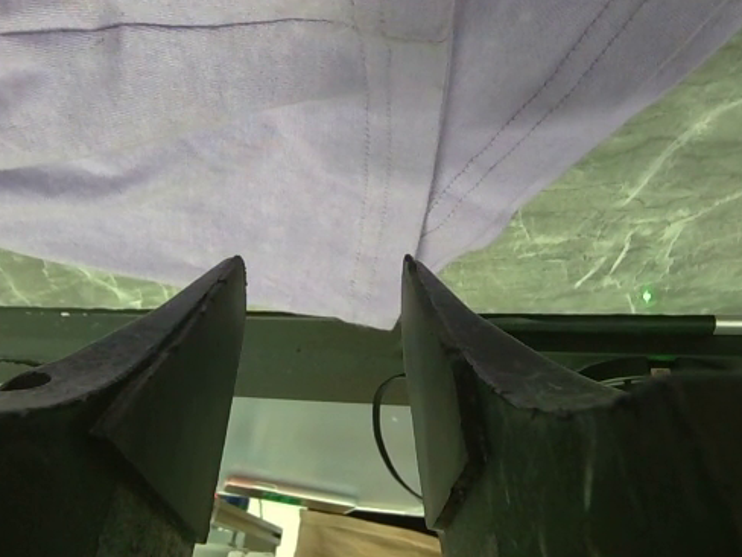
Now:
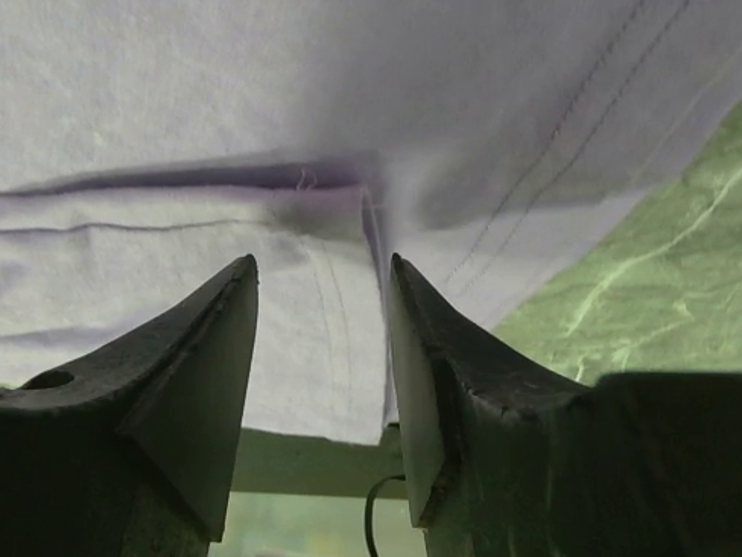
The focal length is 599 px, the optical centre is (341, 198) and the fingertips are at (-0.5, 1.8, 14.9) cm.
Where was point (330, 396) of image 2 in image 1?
[353, 268]
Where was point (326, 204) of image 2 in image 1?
out of view
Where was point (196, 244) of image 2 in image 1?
[247, 50]
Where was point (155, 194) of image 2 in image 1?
out of view
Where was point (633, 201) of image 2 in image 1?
out of view
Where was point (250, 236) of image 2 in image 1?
[309, 42]
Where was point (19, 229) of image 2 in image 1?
[36, 30]
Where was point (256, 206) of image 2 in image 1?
out of view
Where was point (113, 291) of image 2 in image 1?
[141, 111]
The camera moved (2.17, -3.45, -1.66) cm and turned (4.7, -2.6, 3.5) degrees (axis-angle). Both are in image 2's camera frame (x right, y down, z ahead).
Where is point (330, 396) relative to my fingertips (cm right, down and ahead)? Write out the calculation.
Same point in image 1: (353, 268)
Lens distortion: small
Without the rotation = (353, 268) rotated by (-4.7, 2.6, -3.5) degrees = (386, 317)
Parallax in y = 317 - 396 = -79 px
Pixels from centre = 317 - 198 = 119 px
Depth = (focal length × move down - pixels from centre × move ahead) / parallax = (599 × (-3.45) - 119 × (-1.66)) / (-79) = (-2066.55 - (-197.54)) / (-79) = -1869.01 / (-79) = 23.7 cm
Right of the camera = (x - centre x) × depth / focal length = (330 - 341) × 23.7 / 599 = -0.4 cm
Down from the camera = (y - centre y) × depth / focal length = (396 - 198) × 23.7 / 599 = 7.8 cm
From the fingertips = (right, down, depth) - fingertips = (-0.4, 7.8, 23.7) - (-0.5, 1.8, 14.9) = (0.1, 6.0, 8.8) cm
If I closed now, would that point be between the fingertips? no
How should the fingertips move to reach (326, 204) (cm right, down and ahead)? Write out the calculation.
Same point in image 1: out of view, so can't triangulate
Depth by eye ≈ 14.6 cm
Right of the camera = (x - centre x) × depth / focal length = (326 - 341) × 14.6 / 599 = -0.4 cm
Down from the camera = (y - centre y) × depth / focal length = (204 - 198) × 14.6 / 599 = 0.1 cm
From the fingertips = (right, down, depth) - fingertips = (-0.4, 0.1, 14.6) - (-0.5, 1.8, 14.9) = (0.1, -1.7, -0.3) cm
If I closed now, would that point be between the fingertips? maybe
